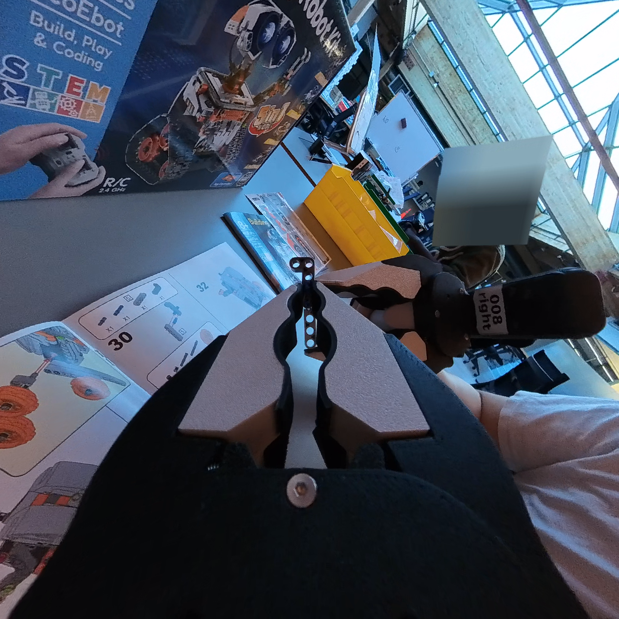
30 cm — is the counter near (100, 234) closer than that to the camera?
Yep.

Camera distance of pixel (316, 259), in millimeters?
About 469 mm.

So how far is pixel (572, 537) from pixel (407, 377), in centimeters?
Around 32.6 cm.

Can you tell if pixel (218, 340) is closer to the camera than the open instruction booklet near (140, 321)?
Yep.

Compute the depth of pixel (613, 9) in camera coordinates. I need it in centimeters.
About 413.4 cm from the camera.

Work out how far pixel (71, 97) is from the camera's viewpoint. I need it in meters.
Approximately 0.137 m.

